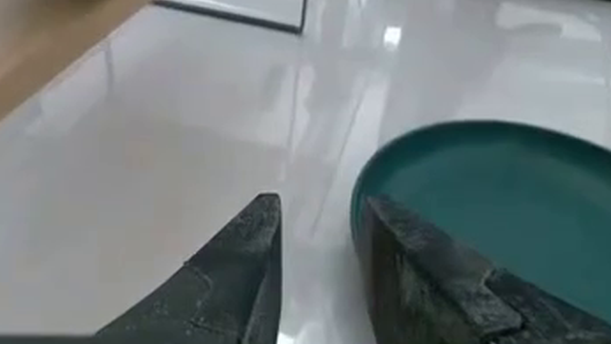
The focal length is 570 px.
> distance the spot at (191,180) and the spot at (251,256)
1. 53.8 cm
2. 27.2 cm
2. 27.2 cm
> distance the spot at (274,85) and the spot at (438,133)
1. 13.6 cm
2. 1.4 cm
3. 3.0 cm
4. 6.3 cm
1. 13.6 cm
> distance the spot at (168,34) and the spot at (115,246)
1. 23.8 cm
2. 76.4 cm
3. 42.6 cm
1. 23.8 cm
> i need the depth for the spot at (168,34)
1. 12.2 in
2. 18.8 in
2. 18.8 in
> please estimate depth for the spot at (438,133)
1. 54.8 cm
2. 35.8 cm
2. 35.8 cm
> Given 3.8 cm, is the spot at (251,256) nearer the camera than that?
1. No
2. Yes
1. No
